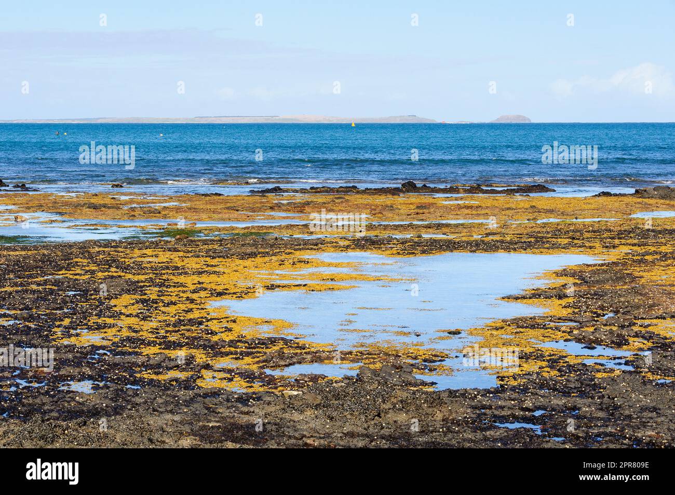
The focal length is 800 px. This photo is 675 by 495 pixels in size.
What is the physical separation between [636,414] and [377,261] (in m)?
13.6

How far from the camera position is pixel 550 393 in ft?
37.0

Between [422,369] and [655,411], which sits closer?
[655,411]

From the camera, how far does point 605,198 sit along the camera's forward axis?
44.8m

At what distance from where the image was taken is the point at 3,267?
21.6 m

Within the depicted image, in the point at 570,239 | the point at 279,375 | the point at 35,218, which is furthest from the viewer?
the point at 35,218

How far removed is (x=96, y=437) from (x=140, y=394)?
1593mm

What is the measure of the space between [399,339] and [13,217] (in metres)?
27.1

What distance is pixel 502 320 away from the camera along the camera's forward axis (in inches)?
621

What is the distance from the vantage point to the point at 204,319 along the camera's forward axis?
15695 mm

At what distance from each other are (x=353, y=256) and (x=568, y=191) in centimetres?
3297

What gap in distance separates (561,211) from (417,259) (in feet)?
57.7

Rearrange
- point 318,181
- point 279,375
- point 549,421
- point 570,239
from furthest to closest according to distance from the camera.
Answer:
1. point 318,181
2. point 570,239
3. point 279,375
4. point 549,421

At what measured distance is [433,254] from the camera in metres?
25.0

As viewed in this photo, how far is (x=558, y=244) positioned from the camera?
87.8 feet

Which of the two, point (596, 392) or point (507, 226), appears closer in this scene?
point (596, 392)

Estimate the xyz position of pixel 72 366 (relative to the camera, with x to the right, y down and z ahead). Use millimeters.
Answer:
(-4141, 1858, 12461)

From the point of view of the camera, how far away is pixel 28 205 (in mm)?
42000

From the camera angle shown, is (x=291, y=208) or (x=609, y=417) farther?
(x=291, y=208)

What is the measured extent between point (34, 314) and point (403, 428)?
9.14 metres

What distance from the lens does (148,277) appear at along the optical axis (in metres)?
20.2

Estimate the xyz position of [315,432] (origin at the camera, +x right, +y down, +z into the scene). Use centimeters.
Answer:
(-27, 227, 979)

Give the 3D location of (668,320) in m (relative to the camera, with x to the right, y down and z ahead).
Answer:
(6.46, 1.42, 15.55)
